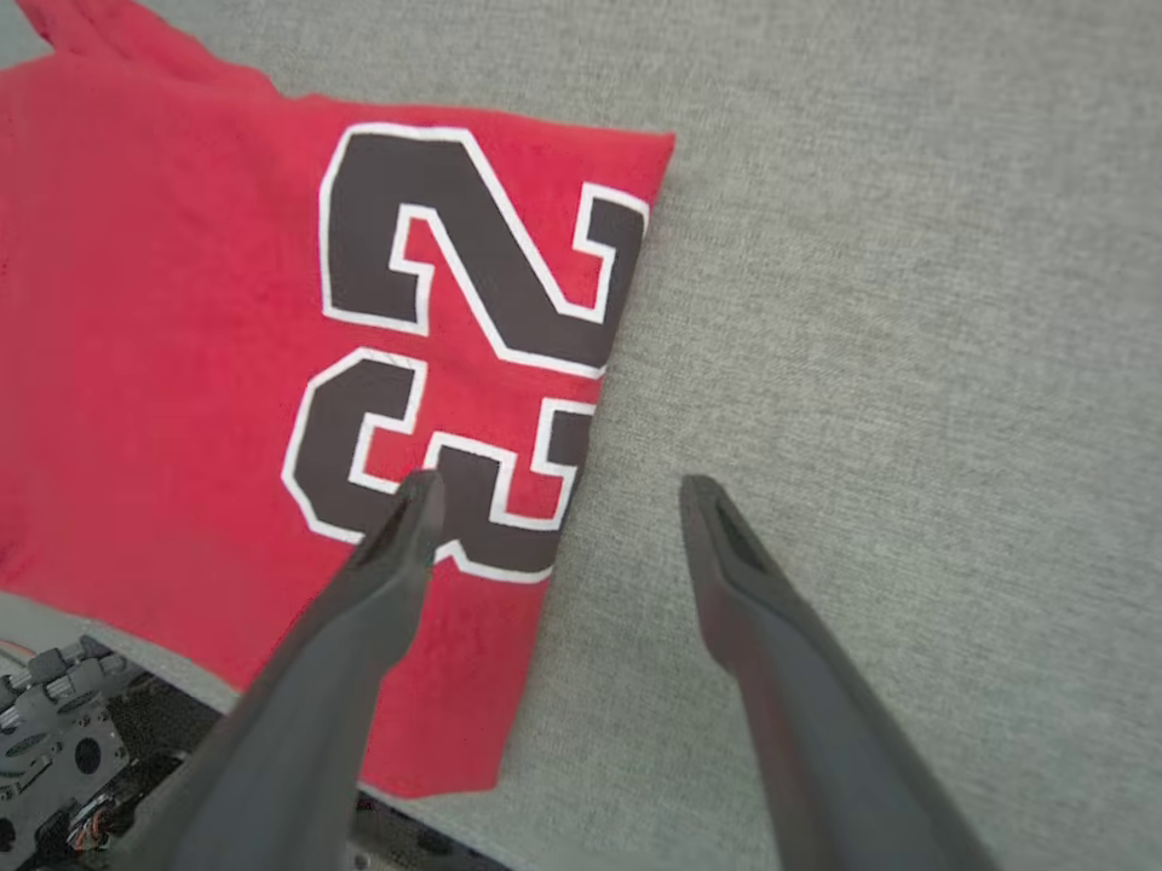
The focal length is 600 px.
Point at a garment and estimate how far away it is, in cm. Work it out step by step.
Location: (153, 328)
Edge pixels: (183, 655), (336, 101)
Size in pixels = √((336 − 183)² + (655 − 101)²) = 575 px
Actual size ≈ 15.3 cm
Distance = focal length × actual size ÷ size in pixels = 600 × 15.3 ÷ 575 = 16.0 cm
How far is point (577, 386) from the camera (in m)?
0.129
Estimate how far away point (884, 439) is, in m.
0.133
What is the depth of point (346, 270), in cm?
13.5
